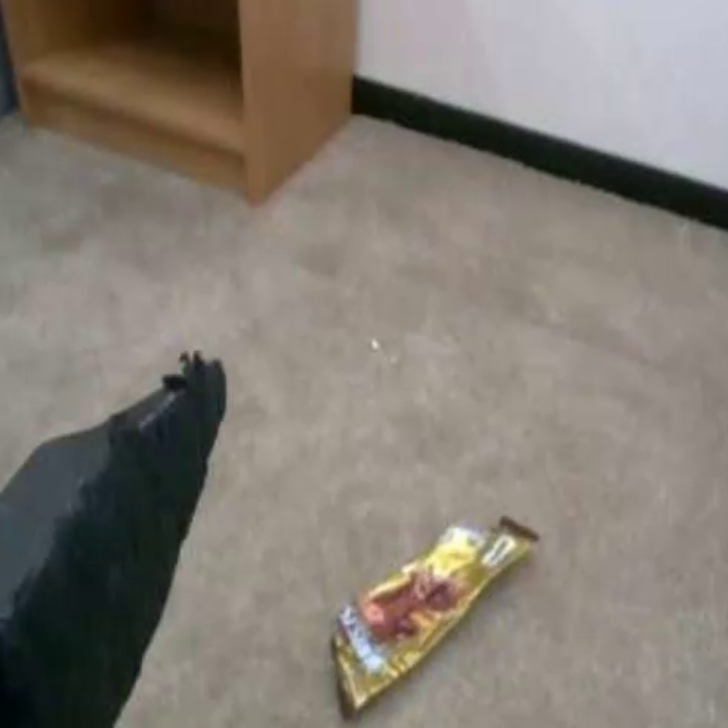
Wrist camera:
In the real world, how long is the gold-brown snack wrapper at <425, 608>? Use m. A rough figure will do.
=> 0.19 metres
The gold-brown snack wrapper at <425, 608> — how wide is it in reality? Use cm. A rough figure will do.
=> 7 centimetres
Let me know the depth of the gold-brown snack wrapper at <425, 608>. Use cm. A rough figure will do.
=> 60 centimetres
